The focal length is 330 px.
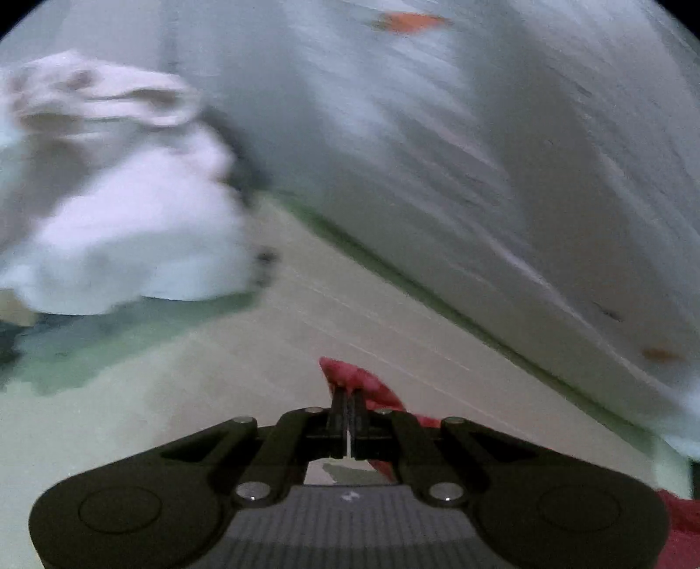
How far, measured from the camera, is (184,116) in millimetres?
232

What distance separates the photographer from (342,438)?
95 millimetres

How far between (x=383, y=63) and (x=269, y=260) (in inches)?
10.07

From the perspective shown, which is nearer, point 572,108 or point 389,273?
point 572,108

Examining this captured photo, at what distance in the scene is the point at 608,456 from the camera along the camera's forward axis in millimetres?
347

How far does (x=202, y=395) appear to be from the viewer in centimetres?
26.7

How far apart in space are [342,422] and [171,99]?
303mm

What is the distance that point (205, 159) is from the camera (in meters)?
0.263

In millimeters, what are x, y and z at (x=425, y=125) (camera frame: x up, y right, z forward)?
(178, 69, 258)

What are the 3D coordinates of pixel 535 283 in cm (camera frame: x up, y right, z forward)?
(3.8, 19.7, 30.9)

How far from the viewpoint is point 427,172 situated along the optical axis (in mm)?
291

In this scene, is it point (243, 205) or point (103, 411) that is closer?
point (103, 411)

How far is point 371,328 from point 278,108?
0.286m

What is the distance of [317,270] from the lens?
1.314 ft

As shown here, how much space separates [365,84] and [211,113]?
0.892 feet

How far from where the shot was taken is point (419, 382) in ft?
1.119

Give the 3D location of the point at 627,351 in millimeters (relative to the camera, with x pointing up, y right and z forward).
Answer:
(-40, 344, 297)

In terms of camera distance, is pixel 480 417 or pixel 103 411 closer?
pixel 103 411

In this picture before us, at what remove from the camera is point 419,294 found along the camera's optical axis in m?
0.427

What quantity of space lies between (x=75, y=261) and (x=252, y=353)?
186 mm

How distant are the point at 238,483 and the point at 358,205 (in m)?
0.353

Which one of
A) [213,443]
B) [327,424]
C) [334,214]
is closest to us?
[213,443]

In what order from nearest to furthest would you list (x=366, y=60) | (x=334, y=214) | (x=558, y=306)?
(x=366, y=60) < (x=558, y=306) < (x=334, y=214)
